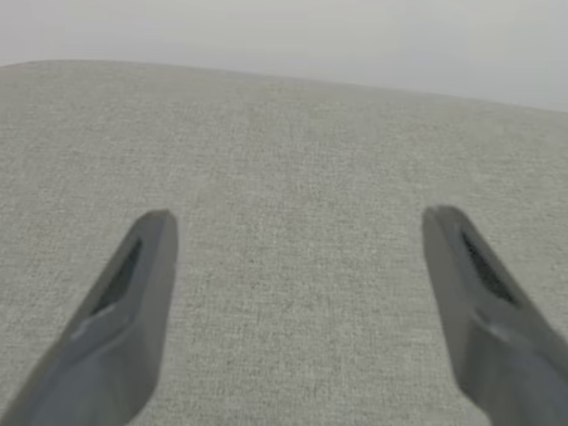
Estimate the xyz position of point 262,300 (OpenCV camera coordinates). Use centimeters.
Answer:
(-1.0, 3.9, 28.3)

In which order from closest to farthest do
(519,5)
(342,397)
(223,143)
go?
(342,397)
(223,143)
(519,5)

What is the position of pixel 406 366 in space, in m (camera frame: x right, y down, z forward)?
(0.050, 0.062, 0.259)

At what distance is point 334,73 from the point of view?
595 millimetres

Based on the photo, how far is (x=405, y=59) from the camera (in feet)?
1.918

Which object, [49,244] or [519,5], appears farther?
[519,5]

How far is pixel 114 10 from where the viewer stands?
1.863 ft

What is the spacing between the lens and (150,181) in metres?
0.350

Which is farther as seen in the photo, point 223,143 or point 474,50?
point 474,50

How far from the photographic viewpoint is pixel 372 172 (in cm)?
35.4

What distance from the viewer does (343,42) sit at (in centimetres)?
57.5

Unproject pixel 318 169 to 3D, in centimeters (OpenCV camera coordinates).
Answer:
(1.9, -2.6, 35.7)

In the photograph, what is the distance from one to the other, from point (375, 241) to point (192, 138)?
0.141 metres

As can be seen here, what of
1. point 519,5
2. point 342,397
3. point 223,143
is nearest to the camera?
point 342,397

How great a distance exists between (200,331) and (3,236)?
11.8 cm

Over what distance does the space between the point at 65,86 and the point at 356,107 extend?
207 mm

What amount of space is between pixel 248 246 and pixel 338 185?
69mm

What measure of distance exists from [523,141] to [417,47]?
0.766 ft

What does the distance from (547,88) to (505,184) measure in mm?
313

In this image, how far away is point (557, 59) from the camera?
0.579 meters

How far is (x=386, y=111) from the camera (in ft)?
1.328

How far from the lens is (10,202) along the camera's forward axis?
0.333 meters

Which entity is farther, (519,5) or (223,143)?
(519,5)
